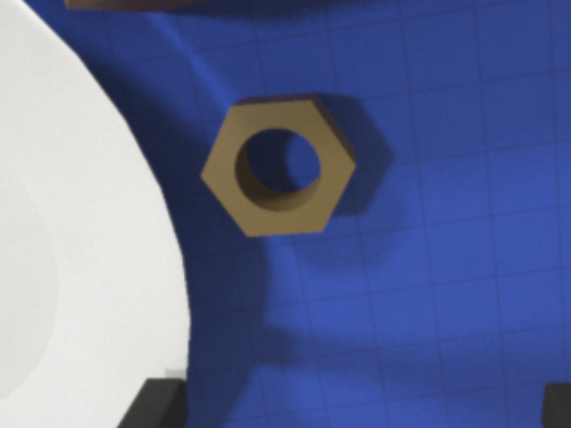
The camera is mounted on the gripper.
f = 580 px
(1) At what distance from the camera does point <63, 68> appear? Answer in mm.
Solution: 102
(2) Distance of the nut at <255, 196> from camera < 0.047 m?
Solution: No
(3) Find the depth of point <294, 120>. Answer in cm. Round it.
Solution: 11
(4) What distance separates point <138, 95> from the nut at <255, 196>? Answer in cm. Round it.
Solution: 3
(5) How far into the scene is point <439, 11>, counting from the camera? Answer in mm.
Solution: 110
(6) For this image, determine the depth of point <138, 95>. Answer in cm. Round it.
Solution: 12
